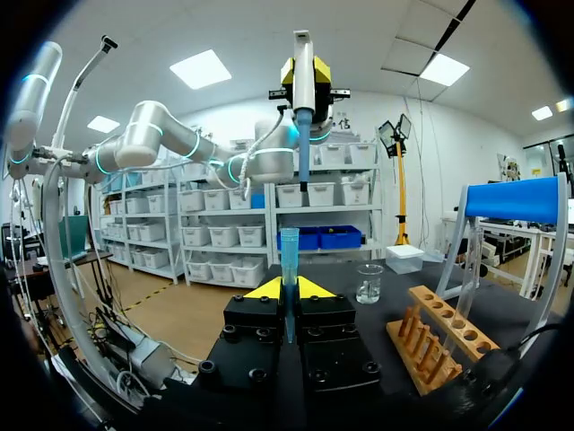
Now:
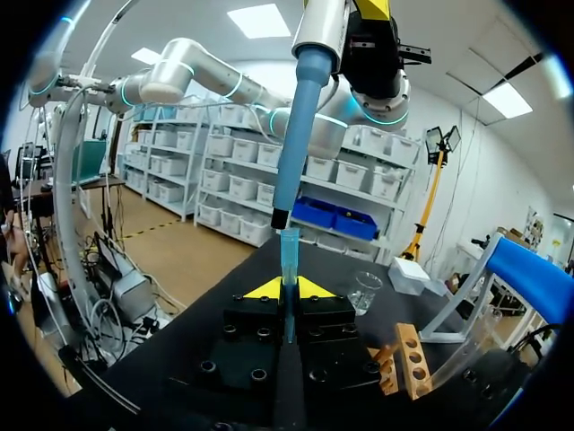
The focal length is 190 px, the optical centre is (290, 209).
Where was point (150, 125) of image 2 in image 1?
[119, 195]
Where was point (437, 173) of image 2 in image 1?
[400, 163]
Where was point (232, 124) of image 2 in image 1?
[197, 177]
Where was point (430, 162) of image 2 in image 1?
[390, 155]
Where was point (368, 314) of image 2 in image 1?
[380, 299]
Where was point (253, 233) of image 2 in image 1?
[247, 277]
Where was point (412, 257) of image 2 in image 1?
[403, 244]
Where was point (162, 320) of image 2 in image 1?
[188, 379]
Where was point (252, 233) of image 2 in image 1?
[246, 277]
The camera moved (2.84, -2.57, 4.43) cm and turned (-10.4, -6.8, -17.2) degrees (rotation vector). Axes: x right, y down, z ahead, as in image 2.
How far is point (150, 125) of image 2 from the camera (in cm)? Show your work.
Match in image 1: (119, 195)
Lens distortion: too large to triangulate
Depth: about 261.7 cm
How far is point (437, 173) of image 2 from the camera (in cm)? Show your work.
Match in image 1: (400, 163)
Lens distortion: too large to triangulate
Depth: about 138.4 cm
